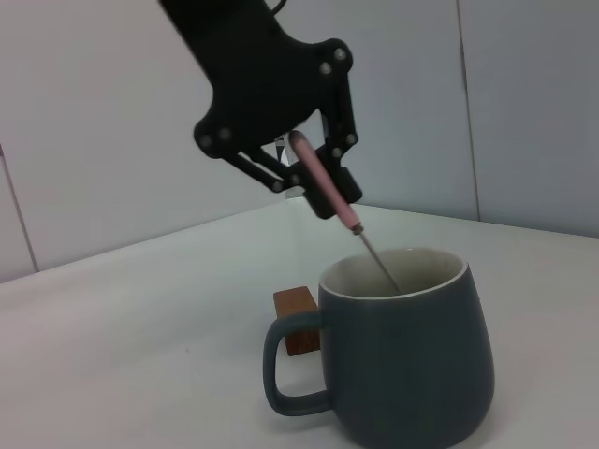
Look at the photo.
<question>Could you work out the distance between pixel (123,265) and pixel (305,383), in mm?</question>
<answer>457 mm</answer>
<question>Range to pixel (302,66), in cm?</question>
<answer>30.2 cm</answer>
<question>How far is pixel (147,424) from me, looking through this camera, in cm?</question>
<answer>36.7 cm</answer>
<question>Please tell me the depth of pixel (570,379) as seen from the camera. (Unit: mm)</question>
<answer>338 mm</answer>
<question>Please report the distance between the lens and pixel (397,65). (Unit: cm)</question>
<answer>73.1 cm</answer>
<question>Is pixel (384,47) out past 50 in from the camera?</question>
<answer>no</answer>
